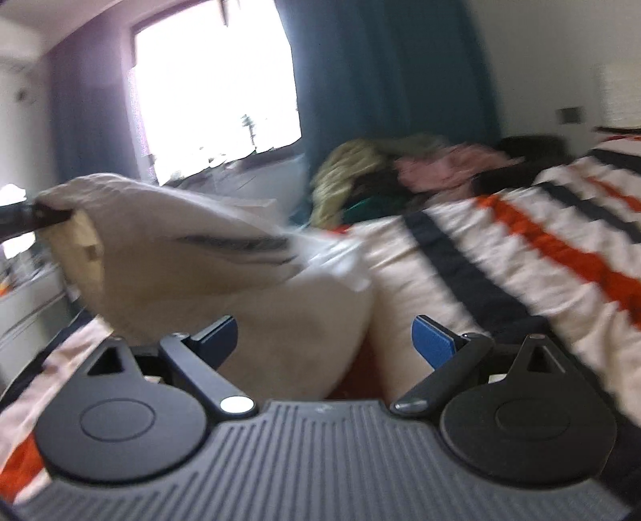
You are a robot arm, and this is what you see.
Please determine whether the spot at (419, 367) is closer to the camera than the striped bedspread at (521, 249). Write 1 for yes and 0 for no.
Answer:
1
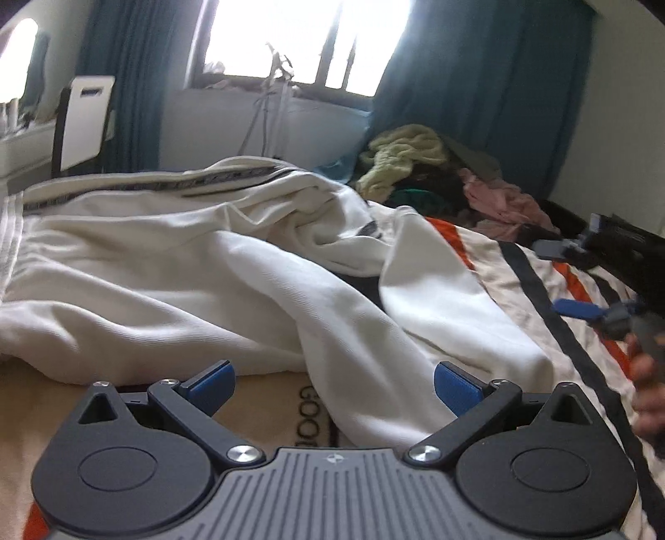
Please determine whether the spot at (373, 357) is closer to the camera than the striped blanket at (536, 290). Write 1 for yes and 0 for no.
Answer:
1
